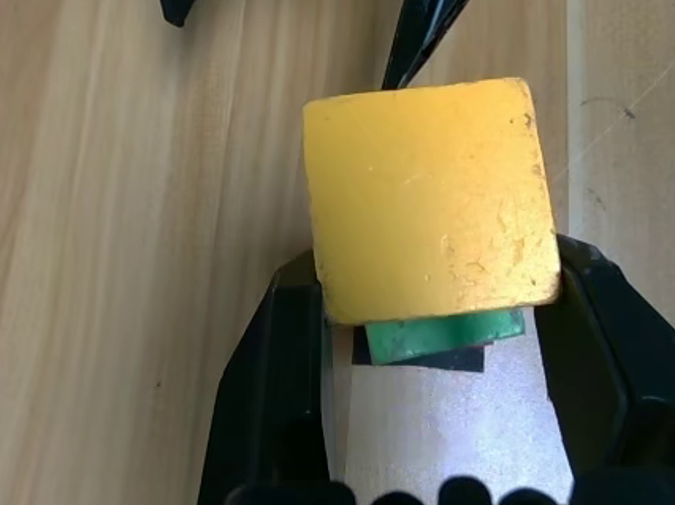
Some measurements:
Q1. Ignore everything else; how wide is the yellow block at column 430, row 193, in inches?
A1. around 1.7in

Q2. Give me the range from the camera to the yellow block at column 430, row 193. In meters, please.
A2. around 0.112m

